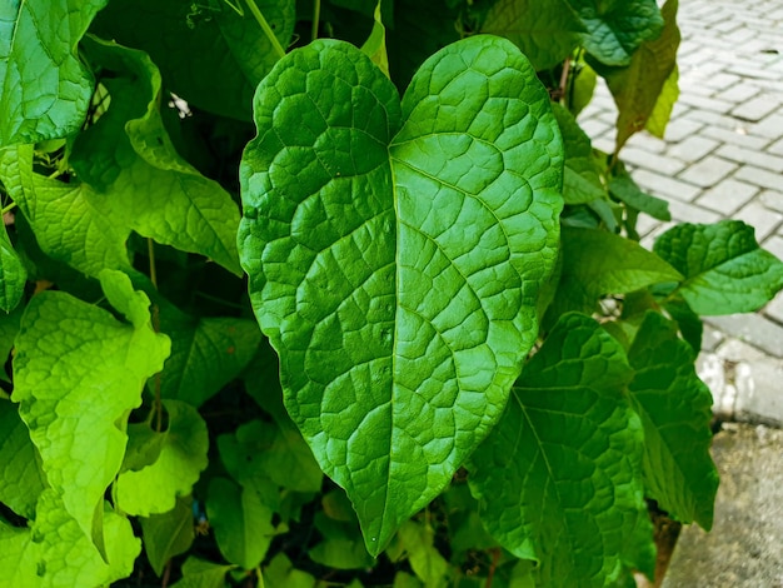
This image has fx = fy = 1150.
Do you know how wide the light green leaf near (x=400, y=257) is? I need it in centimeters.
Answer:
8.2 centimeters or so.
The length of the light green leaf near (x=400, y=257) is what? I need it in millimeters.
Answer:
Looks like 129 millimeters.
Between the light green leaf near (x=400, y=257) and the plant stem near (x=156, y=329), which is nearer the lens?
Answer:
The light green leaf is the nearer one.
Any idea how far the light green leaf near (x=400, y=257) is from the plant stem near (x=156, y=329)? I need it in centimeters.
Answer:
~11.2 centimeters
